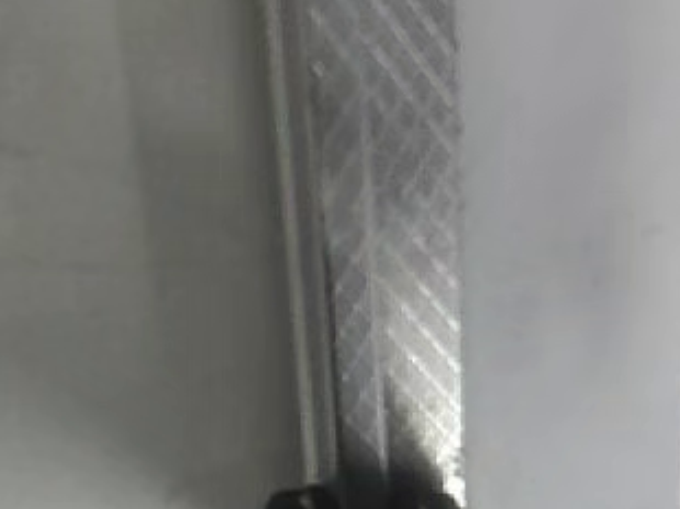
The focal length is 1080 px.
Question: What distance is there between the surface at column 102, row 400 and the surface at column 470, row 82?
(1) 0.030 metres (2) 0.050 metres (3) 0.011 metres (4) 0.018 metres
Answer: (2) 0.050 metres

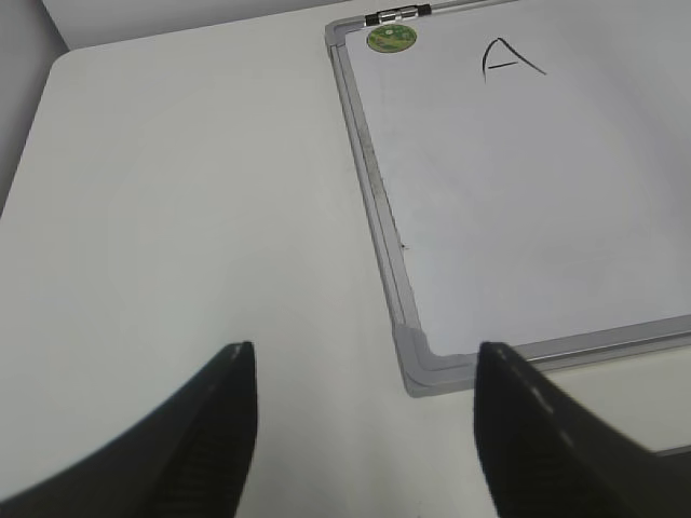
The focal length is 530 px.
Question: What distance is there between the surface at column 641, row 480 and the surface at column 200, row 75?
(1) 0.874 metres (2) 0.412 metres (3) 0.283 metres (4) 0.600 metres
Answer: (4) 0.600 metres

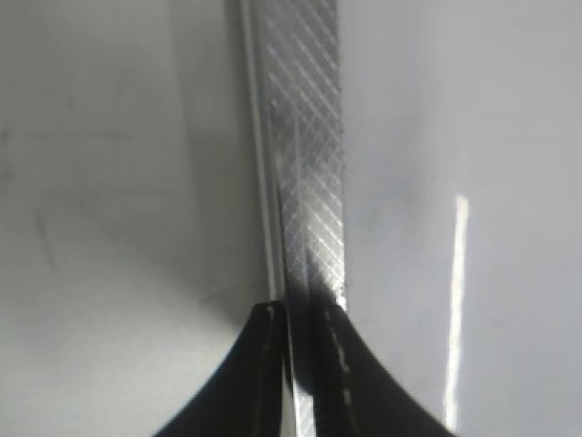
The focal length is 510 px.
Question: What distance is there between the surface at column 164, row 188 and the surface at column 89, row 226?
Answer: 0.017 metres.

